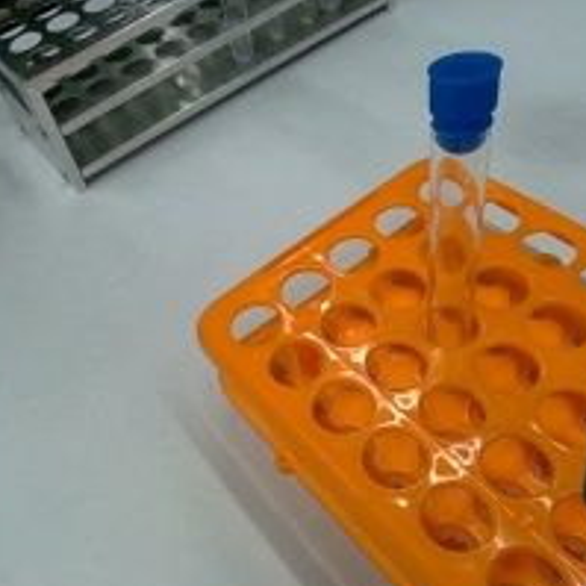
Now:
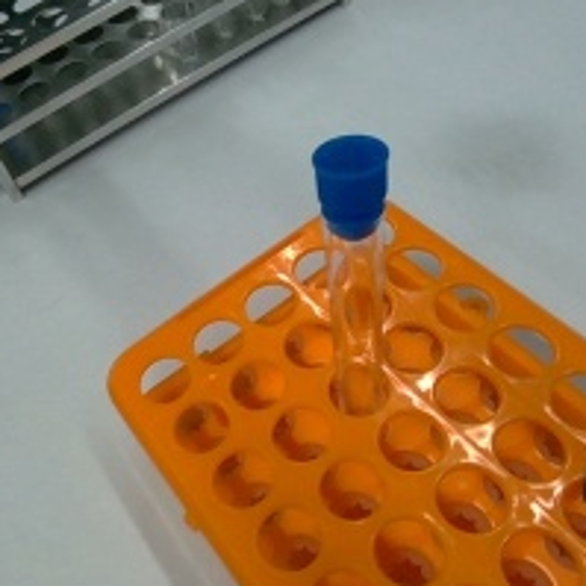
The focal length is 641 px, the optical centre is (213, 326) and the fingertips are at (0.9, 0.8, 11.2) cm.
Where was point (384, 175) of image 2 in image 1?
[498, 81]
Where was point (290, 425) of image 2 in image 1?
[383, 361]
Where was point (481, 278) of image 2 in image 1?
[561, 224]
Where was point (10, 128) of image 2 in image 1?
[79, 118]
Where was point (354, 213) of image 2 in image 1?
[465, 121]
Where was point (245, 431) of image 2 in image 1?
[341, 366]
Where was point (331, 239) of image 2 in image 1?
[438, 156]
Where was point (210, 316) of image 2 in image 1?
[297, 266]
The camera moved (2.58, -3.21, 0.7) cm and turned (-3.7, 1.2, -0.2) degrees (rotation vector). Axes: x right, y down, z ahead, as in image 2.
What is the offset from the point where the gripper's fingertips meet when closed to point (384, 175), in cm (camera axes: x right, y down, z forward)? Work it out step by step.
Same point in image 1: (498, 81)
Lens distortion: small
Without the rotation = (498, 81) rotated by (3.7, -1.2, 0.2) degrees = (490, 36)
Shift in y = 36 − 175 = -139 px
Pixels from centre = 36 − 326 = -290 px
Depth = (focal length × move down − pixels from centre × move ahead) / shift = (641 × (-3.21) − (-290) × 0.7) / (-139) = (-2057.61 − (-203)) / (-139) = -1854.61 / (-139) = 13.3 cm
Right of the camera = (x − centre x) × depth / focal length = (384 − 213) × 13.3 / 641 = 3.5 cm
Down from the camera = (y − centre y) × depth / focal length = (175 − 326) × 13.3 / 641 = -3.1 cm
From the fingertips = (right, down, depth) − fingertips = (3.5, -3.1, 13.3) − (0.9, 0.8, 11.2) = (2.6, -3.9, 2.1) cm
Is that point where the fingertips would close? no
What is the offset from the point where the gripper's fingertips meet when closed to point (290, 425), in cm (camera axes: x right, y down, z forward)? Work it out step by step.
Same point in image 1: (383, 361)
Lens distortion: small
Without the rotation = (383, 361) rotated by (3.7, -1.2, 0.2) degrees = (368, 320)
Shift in y = 320 − 425 = -105 px
Pixels from centre = 320 − 326 = -6 px
Depth = (focal length × move down − pixels from centre × move ahead) / shift = (641 × (-3.21) − (-6) × 0.7) / (-105) = (-2057.61 − (-4.2)) / (-105) = -2053.41 / (-105) = 19.6 cm
Right of the camera = (x − centre x) × depth / focal length = (290 − 213) × 19.6 / 641 = 2.4 cm
Down from the camera = (y − centre y) × depth / focal length = (425 − 326) × 19.6 / 641 = 3.0 cm
From the fingertips = (right, down, depth) − fingertips = (2.4, 3.0, 19.6) − (0.9, 0.8, 11.2) = (1.5, 2.2, 8.4) cm
Is that point where the fingertips would close? no
